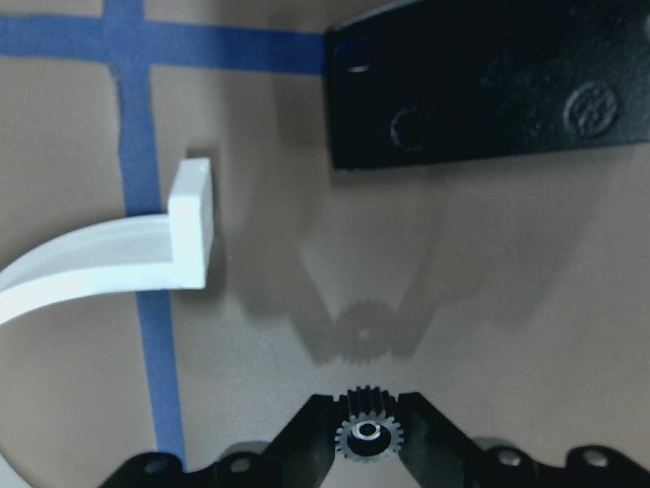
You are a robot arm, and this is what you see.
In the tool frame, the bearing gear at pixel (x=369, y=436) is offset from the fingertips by 0.1 cm to the right, 0.0 cm down and 1.4 cm back.
